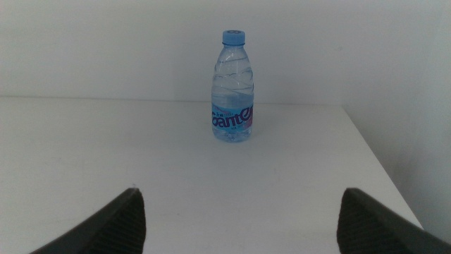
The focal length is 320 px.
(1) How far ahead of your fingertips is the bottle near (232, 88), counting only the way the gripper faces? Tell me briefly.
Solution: Measured along the approach axis, the fingertips are short of the bottle near (232, 88) by 36.6cm.
